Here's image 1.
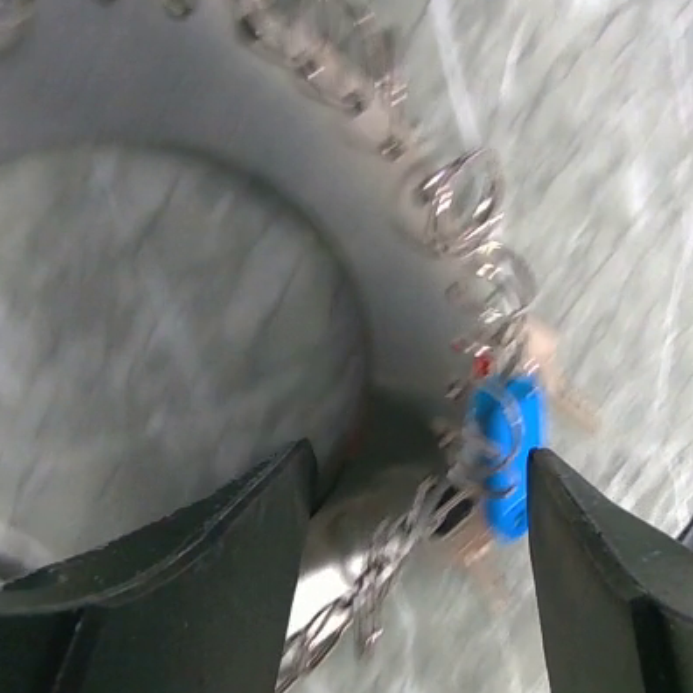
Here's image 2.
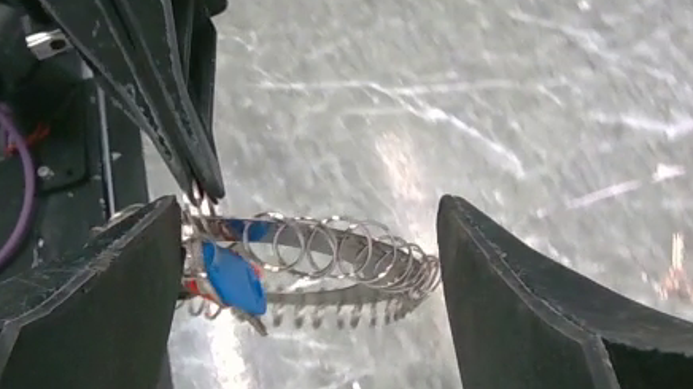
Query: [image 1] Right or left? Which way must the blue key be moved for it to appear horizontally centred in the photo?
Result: left
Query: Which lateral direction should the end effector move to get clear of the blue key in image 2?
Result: right
